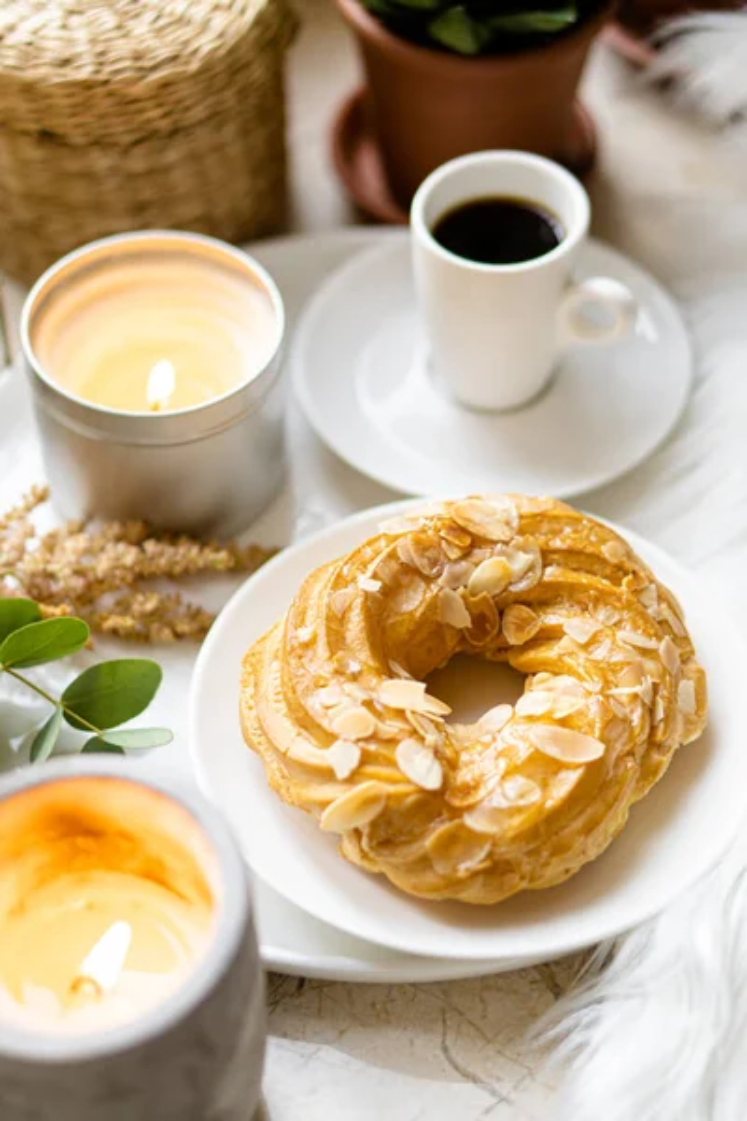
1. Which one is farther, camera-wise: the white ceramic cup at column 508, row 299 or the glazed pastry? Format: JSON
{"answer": "white ceramic cup"}
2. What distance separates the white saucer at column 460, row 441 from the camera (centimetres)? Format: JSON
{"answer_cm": 63.6}
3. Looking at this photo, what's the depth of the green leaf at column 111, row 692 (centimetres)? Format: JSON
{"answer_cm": 55.0}
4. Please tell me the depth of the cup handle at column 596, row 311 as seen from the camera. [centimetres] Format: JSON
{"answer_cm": 65.0}
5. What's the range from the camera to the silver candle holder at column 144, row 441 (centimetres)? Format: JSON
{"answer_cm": 57.6}
